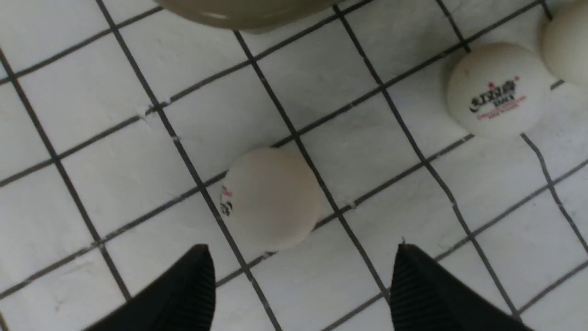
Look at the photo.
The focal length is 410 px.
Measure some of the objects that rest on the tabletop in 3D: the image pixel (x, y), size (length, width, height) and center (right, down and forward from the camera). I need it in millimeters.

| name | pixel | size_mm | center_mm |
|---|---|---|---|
| white ping pong ball | [271, 198] | [39, 37, 34] | [-9, 14, 167] |
| white ping pong ball | [498, 90] | [37, 31, 38] | [84, -30, 181] |

